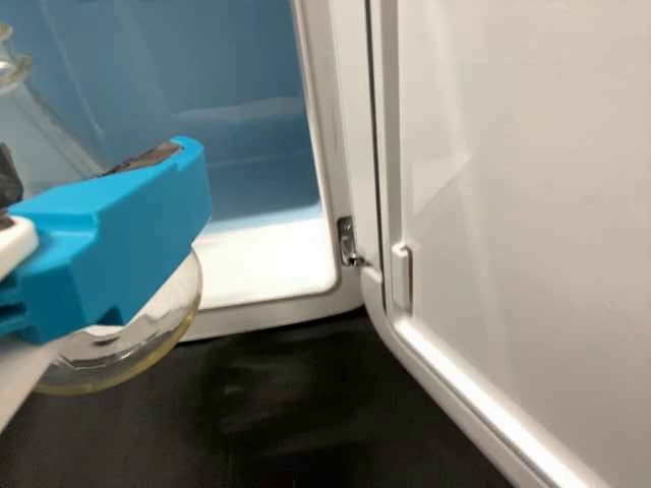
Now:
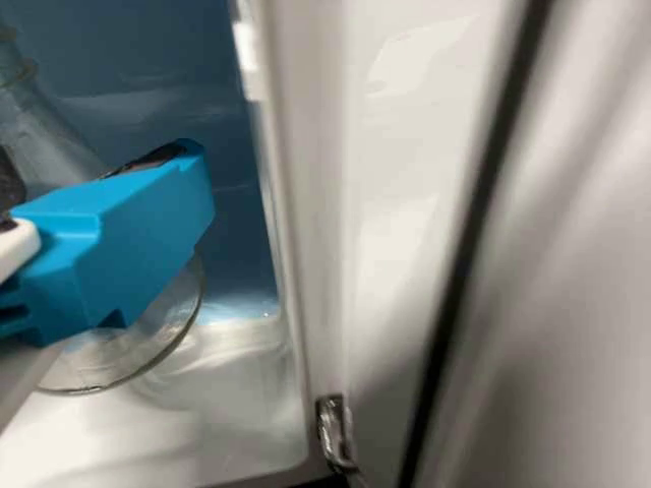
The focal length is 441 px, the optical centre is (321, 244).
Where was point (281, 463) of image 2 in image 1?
[313, 288]
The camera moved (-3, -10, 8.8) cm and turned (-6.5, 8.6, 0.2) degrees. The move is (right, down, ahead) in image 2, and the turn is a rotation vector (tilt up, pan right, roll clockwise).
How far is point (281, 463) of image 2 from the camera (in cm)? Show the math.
Same point in image 1: (313, 288)
Lens distortion: small
Corrected for the turn = (313, 288) rotated by (6.5, -8.6, -0.2) degrees = (246, 238)
Shift in y = 238 - 463 = -225 px
Pixels from centre = 238 - 244 = -6 px
Depth = (focal length * move down - pixels from centre * move ahead) / shift = (441 * (-10) - (-6) * 8.8) / (-225) = (-4410 - (-52.8)) / (-225) = -4357.2 / (-225) = 19.4 cm
